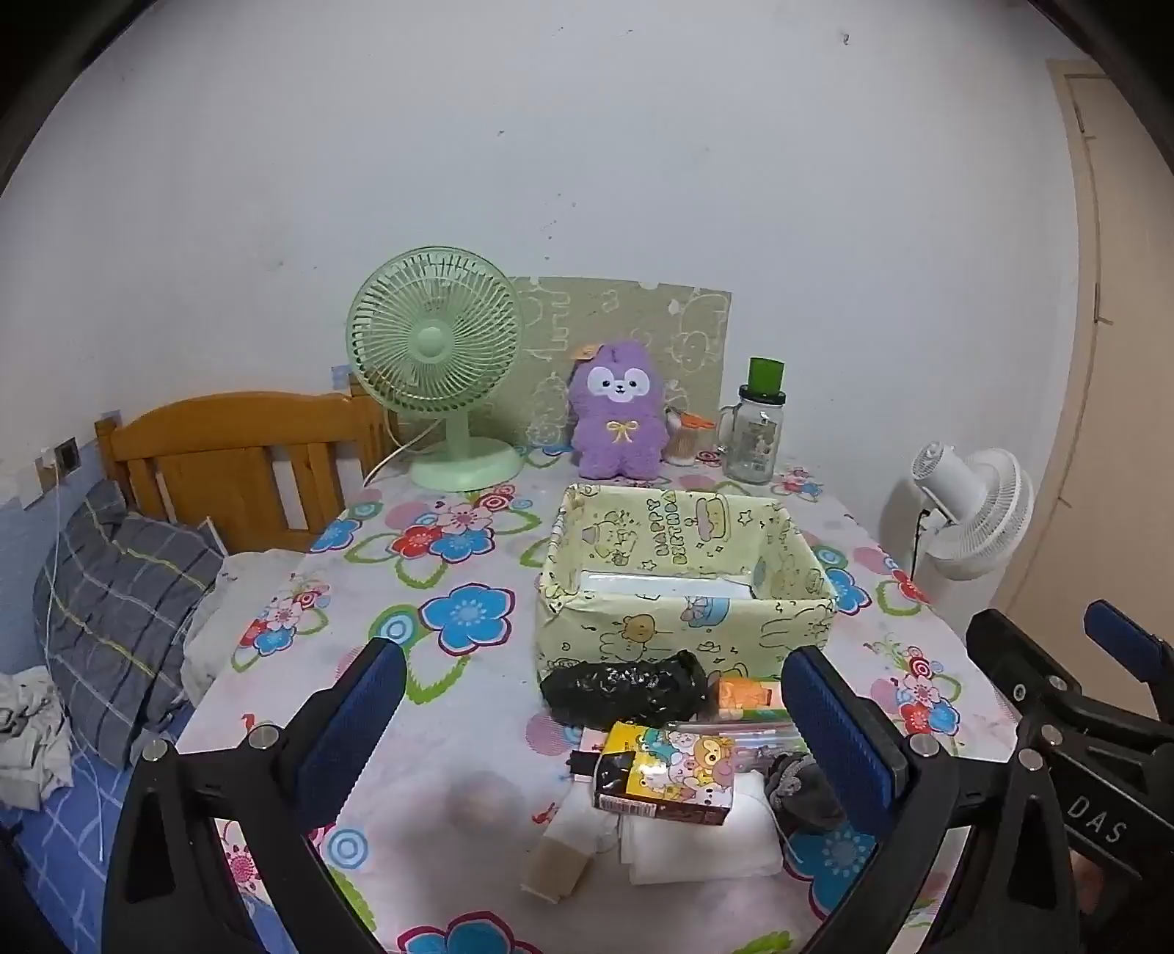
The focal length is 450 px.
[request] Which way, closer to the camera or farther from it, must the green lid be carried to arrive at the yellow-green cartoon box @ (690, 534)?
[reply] closer
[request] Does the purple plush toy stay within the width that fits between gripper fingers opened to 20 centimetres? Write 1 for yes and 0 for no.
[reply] 1
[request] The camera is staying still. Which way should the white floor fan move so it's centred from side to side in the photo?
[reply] left
